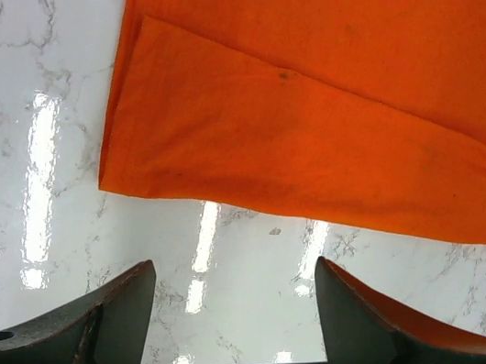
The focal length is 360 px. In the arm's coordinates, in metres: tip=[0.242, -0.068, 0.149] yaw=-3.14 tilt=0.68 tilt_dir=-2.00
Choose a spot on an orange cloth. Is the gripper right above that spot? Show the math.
Orange cloth: at (373, 115)
Spot straight below the gripper: (177, 201)
Error right in the picture ≈ 0.173 m
Error up in the picture ≈ 0.064 m
Picture right, in the arm's axes = (cos(yaw), sin(yaw)) = (cos(-3.14), sin(-3.14)) = (-1.000, -0.002)
Picture up, in the arm's axes = (-sin(yaw), cos(yaw)) = (0.002, -1.000)
Move = error right · picture right + error up · picture up = 0.173 · (-1.000, -0.002) + 0.064 · (0.002, -1.000) = (-0.173, -0.064) m
New position = tip + move = (0.242, -0.068) + (-0.173, -0.064) = (0.069, -0.132) m
Length of the move = √((-0.173)² + (-0.064)²) = 0.184 m
Lined up (within 0.02 m)? 0.184 ≥ 0.02, so no
